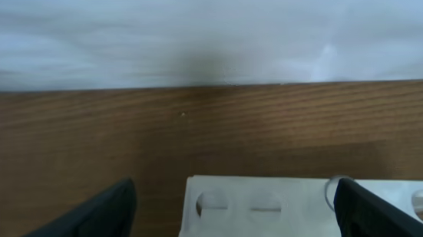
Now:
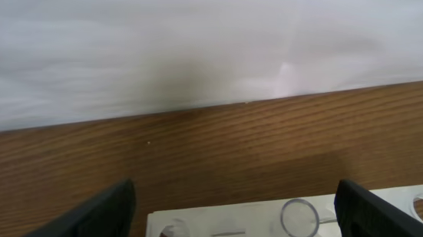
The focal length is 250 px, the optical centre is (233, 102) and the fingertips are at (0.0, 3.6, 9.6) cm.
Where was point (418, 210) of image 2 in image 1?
out of view
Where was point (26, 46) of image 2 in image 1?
[76, 8]
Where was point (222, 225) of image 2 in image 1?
[259, 198]
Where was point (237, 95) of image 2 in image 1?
[273, 76]
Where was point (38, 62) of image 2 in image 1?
[86, 25]
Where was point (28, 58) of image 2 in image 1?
[77, 20]
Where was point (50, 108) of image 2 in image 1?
[92, 72]
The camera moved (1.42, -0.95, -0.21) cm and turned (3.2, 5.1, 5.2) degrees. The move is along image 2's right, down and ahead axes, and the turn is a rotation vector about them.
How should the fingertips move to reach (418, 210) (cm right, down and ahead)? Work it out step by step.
In image 1: out of view, so can't triangulate
Estimated depth ≈ 14.9 cm
Right of the camera ≈ 11.2 cm
Down from the camera ≈ 6.5 cm
Offset = (right, down, depth) - fingertips = (11.2, 6.5, 14.9) - (0.0, 3.6, 9.6) = (11.2, 2.9, 5.3) cm
Is that point where the fingertips would close? no
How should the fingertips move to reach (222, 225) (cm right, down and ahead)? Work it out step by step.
In image 1: (259, 198)
Lens distortion: small
Without the rotation = (259, 198) rotated by (-3.2, -5.1, -5.2) degrees = (246, 212)
Disparity in x = 246 - 222 = 24 px
Pixels from centre = 246 - 233 = 13 px
Depth = (focal length × move right - pixels from centre × move ahead) / disparity = (250 × 1.42 - 13 × (-0.21)) / 24 = (355 - (-2.73)) / 24 = 357.73 / 24 = 14.9 cm
Right of the camera = (x - centre x) × depth / focal length = (222 - 233) × 14.9 / 250 = -0.7 cm
Down from the camera = (y - centre y) × depth / focal length = (225 - 102) × 14.9 / 250 = 7.3 cm
Offset = (right, down, depth) - fingertips = (-0.7, 7.3, 14.9) - (0.0, 3.6, 9.6) = (-0.7, 3.7, 5.3) cm
Is that point where the fingertips would close? no
